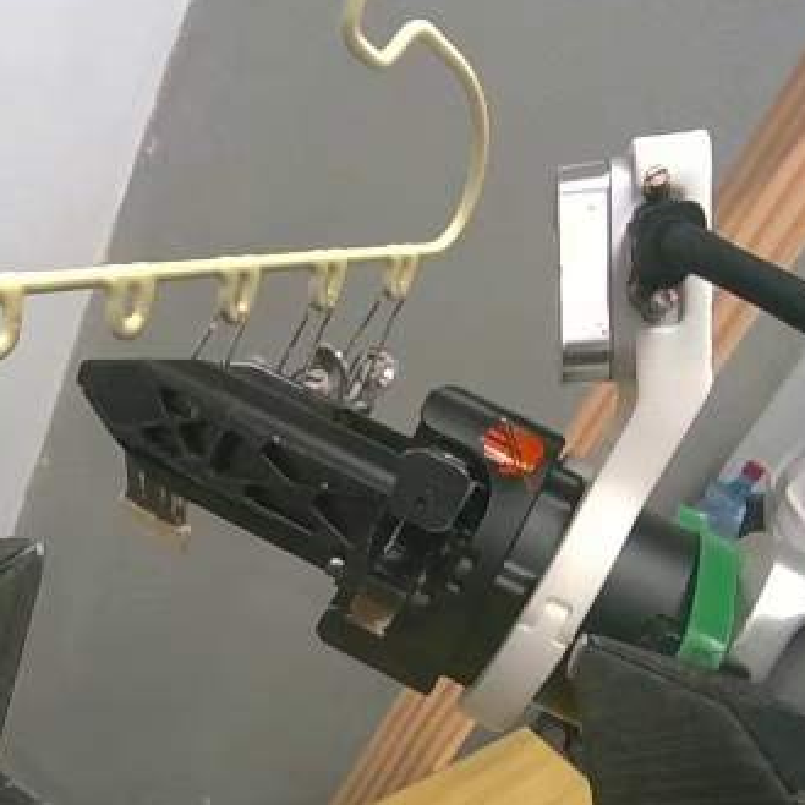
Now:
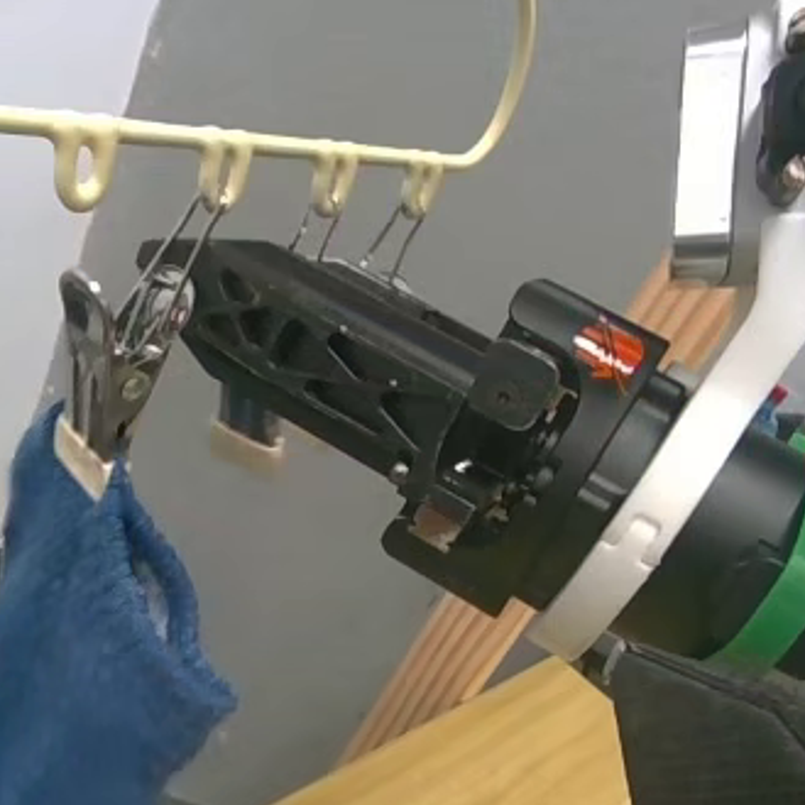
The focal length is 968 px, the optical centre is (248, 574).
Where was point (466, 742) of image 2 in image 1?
out of view
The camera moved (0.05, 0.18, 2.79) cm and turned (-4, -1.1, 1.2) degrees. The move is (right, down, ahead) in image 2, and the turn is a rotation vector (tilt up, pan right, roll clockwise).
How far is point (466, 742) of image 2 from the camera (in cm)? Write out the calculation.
Same point in image 1: out of view, so can't triangulate
Depth by eye ≈ 53.8 cm
